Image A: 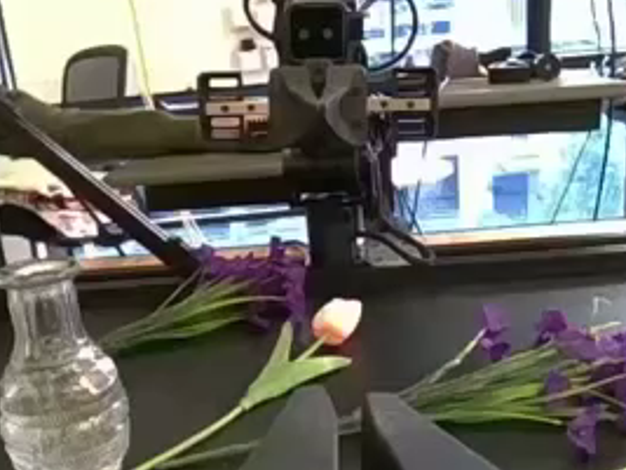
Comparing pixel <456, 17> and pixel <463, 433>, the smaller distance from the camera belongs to pixel <463, 433>.
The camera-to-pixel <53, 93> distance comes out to 319.0 cm.
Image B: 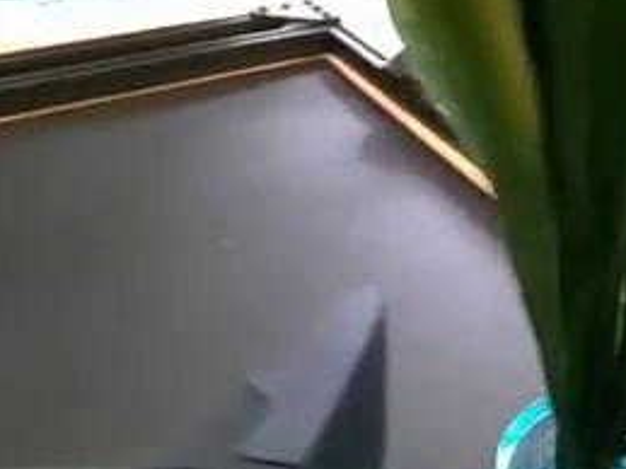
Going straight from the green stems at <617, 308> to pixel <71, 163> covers 47.3 cm.
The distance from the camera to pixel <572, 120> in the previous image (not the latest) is 110.8 cm.
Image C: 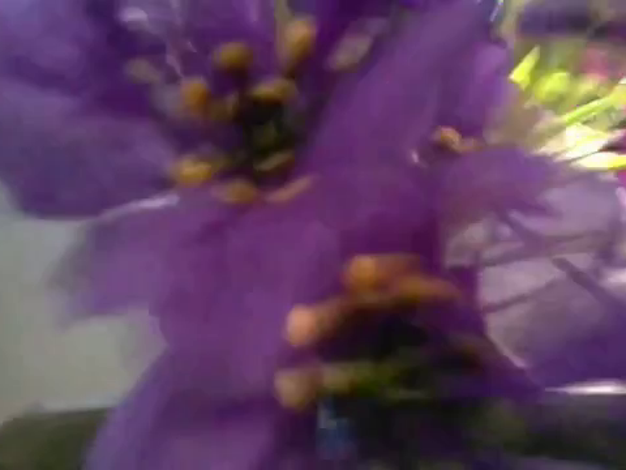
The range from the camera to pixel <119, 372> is 31.3 cm.
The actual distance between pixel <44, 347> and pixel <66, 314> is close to 3.0 cm.
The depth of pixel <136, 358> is 32.1 cm.
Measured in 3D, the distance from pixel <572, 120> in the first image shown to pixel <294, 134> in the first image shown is 68.5 cm.
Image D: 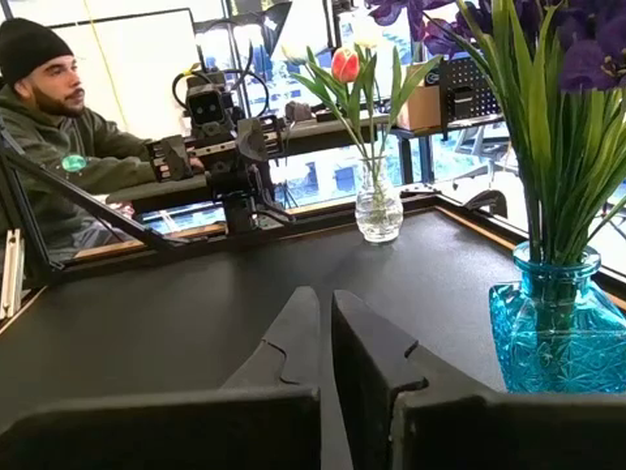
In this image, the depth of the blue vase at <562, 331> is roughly 25.4 cm.
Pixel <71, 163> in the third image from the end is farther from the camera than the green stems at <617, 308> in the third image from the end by 43.5 cm.
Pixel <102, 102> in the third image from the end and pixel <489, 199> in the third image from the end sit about 29.3 cm from each other.
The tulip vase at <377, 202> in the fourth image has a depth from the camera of 65.9 cm.
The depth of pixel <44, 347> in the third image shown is 31.4 cm.
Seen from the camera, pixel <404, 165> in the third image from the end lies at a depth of 48.8 cm.
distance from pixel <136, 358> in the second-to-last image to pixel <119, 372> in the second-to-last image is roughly 1.5 cm
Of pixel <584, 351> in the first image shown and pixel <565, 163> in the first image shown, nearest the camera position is pixel <584, 351> in the first image shown.
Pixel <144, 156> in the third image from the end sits 51.8 cm from the camera.
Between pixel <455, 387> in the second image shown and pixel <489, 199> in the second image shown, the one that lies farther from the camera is pixel <489, 199> in the second image shown.
